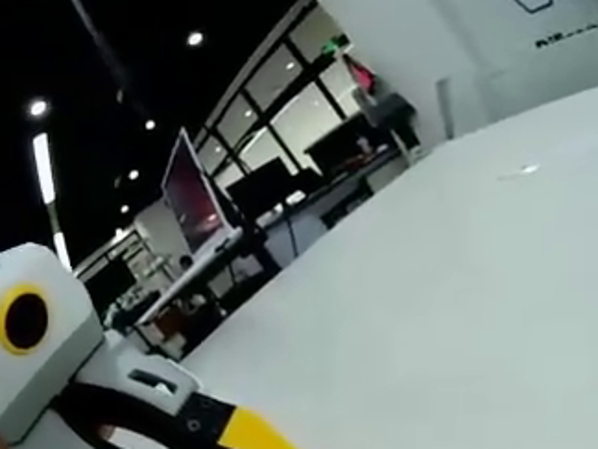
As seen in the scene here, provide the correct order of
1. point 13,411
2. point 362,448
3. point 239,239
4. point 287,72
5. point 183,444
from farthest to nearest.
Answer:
point 287,72 → point 239,239 → point 362,448 → point 183,444 → point 13,411

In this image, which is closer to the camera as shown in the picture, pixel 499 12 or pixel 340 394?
pixel 340 394

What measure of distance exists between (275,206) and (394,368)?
243.1cm

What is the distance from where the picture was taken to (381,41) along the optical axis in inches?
89.05

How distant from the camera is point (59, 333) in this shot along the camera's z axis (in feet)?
0.451

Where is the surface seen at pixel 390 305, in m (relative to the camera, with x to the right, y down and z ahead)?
(0.075, 0.066, 0.308)

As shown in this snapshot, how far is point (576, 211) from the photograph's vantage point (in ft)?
0.829

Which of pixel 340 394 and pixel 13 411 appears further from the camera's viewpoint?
pixel 340 394

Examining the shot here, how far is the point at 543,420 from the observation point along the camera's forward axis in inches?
4.51

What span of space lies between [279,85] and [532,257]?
12.944 feet

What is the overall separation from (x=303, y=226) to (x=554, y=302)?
6.221ft

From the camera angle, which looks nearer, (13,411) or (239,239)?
(13,411)

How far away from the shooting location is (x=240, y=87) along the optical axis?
4144 mm

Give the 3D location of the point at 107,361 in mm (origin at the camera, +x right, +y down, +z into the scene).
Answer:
(-92, 59, 161)

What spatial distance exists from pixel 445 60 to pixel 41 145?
107.84 inches

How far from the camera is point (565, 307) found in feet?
0.546

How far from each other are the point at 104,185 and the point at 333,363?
4.349m

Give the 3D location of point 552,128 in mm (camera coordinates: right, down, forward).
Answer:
(423, -195, 563)

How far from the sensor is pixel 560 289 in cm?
18.3

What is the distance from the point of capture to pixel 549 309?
175 millimetres

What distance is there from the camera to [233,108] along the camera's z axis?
4380 mm

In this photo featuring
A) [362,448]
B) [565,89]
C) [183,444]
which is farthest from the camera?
[565,89]

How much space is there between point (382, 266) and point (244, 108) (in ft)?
13.727
